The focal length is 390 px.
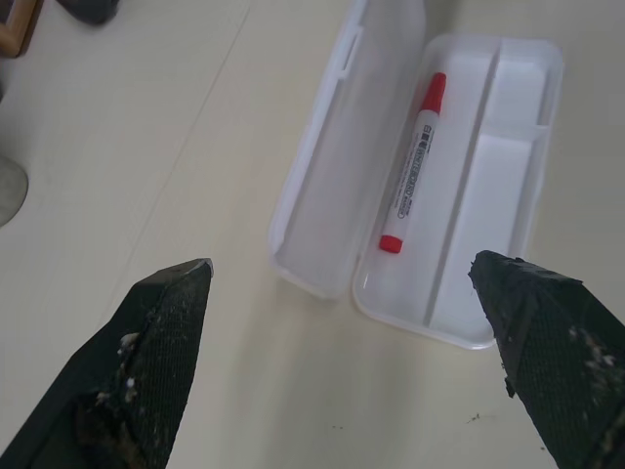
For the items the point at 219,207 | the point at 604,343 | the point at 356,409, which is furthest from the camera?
the point at 219,207

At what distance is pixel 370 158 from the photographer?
0.24 metres

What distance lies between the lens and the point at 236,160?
0.30 metres

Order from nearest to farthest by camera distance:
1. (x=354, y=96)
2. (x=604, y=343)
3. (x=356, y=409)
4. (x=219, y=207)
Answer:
(x=604, y=343), (x=354, y=96), (x=356, y=409), (x=219, y=207)

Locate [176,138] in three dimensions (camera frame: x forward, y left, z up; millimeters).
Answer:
(322, 113, 81)

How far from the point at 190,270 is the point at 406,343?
0.550ft

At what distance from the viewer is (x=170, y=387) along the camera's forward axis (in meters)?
0.07

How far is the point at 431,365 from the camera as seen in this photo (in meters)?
0.22

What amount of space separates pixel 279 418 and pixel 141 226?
179 mm

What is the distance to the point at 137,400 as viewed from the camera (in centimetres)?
6.1

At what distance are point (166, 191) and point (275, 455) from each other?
0.680 feet

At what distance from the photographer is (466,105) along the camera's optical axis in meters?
0.26

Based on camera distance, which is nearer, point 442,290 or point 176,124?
point 442,290

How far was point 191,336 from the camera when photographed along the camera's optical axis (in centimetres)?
8.6

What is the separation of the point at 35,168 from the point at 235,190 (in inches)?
8.53

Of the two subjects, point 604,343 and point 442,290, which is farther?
point 442,290

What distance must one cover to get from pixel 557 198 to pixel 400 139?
0.331 ft

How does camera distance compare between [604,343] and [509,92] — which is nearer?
[604,343]

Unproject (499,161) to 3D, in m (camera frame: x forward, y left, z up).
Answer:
(0.241, -0.117, 0.046)

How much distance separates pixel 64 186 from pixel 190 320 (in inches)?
12.82

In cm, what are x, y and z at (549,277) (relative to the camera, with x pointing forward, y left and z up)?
(7.6, -4.7, -0.9)

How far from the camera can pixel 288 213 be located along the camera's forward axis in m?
0.16

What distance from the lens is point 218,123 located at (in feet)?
1.03
